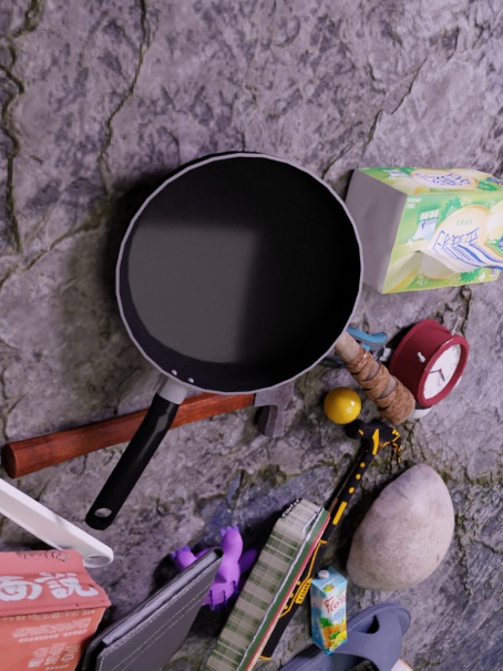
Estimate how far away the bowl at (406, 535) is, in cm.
128.8
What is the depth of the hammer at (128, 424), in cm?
92.5
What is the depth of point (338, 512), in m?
1.192
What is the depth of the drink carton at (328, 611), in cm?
129.2
